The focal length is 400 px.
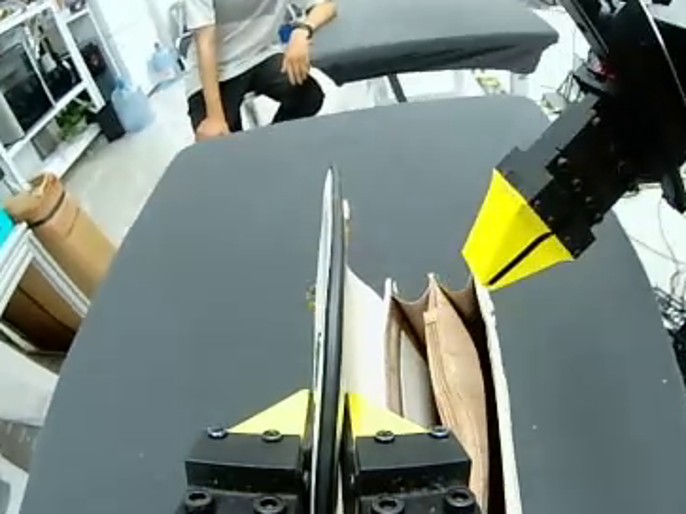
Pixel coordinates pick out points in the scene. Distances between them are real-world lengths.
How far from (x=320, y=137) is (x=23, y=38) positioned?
3.40 m

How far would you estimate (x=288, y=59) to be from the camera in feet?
3.85

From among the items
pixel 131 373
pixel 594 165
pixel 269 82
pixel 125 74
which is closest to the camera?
pixel 594 165

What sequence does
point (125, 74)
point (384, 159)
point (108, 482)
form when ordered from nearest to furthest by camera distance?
1. point (108, 482)
2. point (384, 159)
3. point (125, 74)

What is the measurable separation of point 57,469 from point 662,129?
562 millimetres

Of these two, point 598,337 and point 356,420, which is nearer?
point 356,420

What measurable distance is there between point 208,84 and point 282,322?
116.1cm

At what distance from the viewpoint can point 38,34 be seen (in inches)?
93.51

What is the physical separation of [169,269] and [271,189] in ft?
0.62

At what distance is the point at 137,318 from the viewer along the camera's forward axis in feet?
1.49

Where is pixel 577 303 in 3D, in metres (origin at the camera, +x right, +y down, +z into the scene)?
(0.235, 0.047, 0.351)

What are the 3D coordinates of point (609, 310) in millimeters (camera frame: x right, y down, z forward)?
(268, 54, 335)

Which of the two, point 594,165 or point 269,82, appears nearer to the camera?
point 594,165

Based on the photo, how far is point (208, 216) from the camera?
56.9 centimetres

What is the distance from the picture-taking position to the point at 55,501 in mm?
288

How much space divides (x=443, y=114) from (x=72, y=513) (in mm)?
769

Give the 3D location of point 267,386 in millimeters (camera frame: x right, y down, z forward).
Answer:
(-71, 123, 361)

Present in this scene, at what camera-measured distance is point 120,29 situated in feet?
10.50

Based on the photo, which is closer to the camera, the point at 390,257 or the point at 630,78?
the point at 630,78

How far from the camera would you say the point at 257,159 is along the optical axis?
65.0 cm

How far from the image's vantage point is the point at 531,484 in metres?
0.25

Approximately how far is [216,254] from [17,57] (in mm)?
3243

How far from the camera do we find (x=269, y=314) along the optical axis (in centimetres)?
42.0
